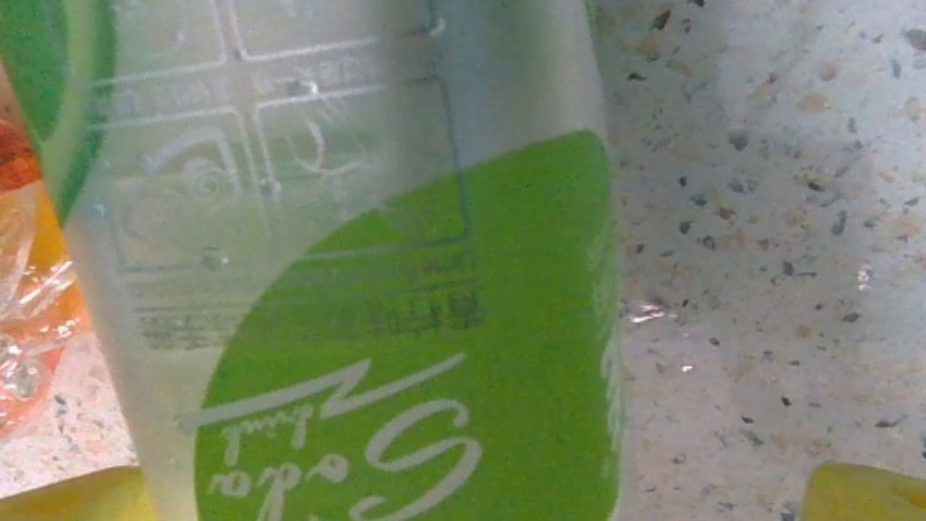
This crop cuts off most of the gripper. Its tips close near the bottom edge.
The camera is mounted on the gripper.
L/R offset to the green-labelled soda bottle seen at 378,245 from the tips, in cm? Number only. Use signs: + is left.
1
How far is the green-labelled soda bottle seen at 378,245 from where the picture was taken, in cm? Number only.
7
